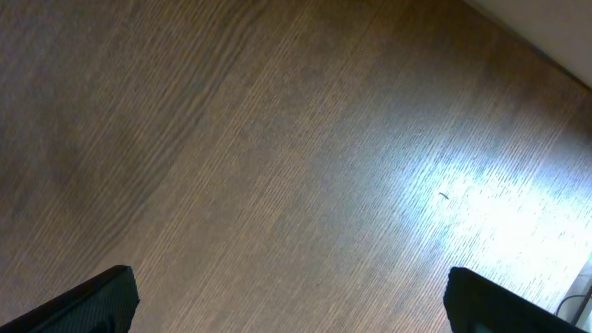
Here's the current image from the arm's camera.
the surface at <281, 255> depth value (millimetres) = 284
the surface at <28, 104> ↔ the surface at <262, 84> distance (millimetres) = 191
the surface at <262, 84> camera distance (millimetres) = 274
the surface at <28, 104> observed depth (millimetres) = 255
